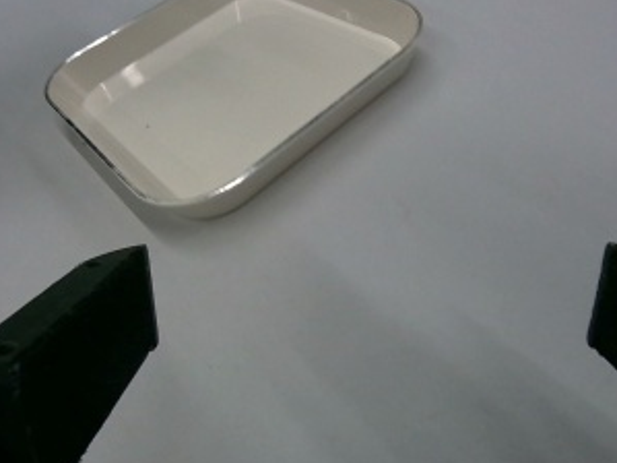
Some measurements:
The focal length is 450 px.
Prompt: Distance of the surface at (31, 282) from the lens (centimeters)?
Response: 17.6

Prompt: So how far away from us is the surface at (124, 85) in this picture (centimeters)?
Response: 24.3

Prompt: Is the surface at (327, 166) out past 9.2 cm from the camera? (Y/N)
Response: Y

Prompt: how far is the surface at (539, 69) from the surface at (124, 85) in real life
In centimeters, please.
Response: 20.6

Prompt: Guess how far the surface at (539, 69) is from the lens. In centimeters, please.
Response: 18.8

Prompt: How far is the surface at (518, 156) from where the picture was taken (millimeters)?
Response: 163

